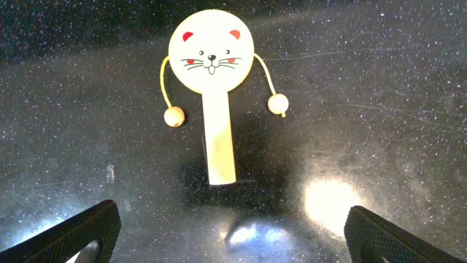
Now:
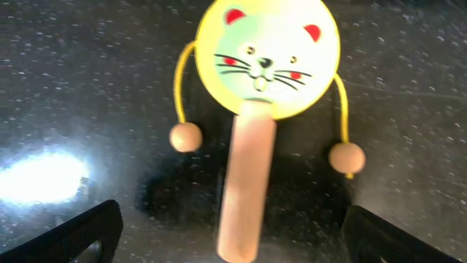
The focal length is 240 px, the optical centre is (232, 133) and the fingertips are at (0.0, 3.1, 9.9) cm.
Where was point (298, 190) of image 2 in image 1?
[256, 135]
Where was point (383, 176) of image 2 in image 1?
[307, 112]
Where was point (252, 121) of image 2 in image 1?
[211, 94]
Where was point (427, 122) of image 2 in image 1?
[322, 71]
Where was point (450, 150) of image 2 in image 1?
[342, 85]
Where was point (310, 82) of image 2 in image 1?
[241, 62]
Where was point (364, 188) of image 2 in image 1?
[298, 123]
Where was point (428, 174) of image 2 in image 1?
[334, 104]
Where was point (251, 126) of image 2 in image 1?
[210, 95]
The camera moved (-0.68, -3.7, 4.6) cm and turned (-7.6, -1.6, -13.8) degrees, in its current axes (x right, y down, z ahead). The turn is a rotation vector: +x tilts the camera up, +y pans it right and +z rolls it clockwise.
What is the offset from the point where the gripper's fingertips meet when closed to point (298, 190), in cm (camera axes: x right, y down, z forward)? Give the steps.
Match in image 1: (256, 135)
Lens distortion: small
With the camera's turn undone = (256, 135) rotated by (7.6, 1.6, 13.8) degrees = (266, 110)
Disparity in y = 110 - 190 = -80 px
Pixels from centre = 110 - 133 = -23 px
Depth = (focal length * move down - pixels from centre * move ahead) / disparity = (240 * (-3.7) - (-23) * 4.6) / (-80) = (-888 - (-105.8)) / (-80) = -782.2 / (-80) = 9.8 cm
Right of the camera = (x - centre x) * depth / focal length = (298 - 232) * 9.8 / 240 = 2.7 cm
Down from the camera = (y - centre y) * depth / focal length = (190 - 133) * 9.8 / 240 = 2.3 cm
From the fingertips = (right, down, depth) - fingertips = (2.7, 2.3, 9.8) - (0.0, 3.1, 9.9) = (2.7, -0.8, -0.1) cm
Between the fingers? maybe
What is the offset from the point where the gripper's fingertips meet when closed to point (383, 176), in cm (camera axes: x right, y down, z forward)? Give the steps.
Match in image 1: (307, 112)
Lens distortion: small
With the camera's turn undone = (307, 112) rotated by (7.6, 1.6, 13.8) degrees = (322, 99)
Disparity in y = 99 - 176 = -77 px
Pixels from centre = 99 - 133 = -34 px
Depth = (focal length * move down - pixels from centre * move ahead) / disparity = (240 * (-3.7) - (-34) * 4.6) / (-77) = (-888 - (-156.4)) / (-77) = -731.6 / (-77) = 9.5 cm
Right of the camera = (x - centre x) * depth / focal length = (383 - 232) * 9.5 / 240 = 6.0 cm
Down from the camera = (y - centre y) * depth / focal length = (176 - 133) * 9.5 / 240 = 1.7 cm
From the fingertips = (right, down, depth) - fingertips = (6.0, 1.7, 9.5) - (0.0, 3.1, 9.9) = (6.0, -1.4, -0.4) cm
Between the fingers? no
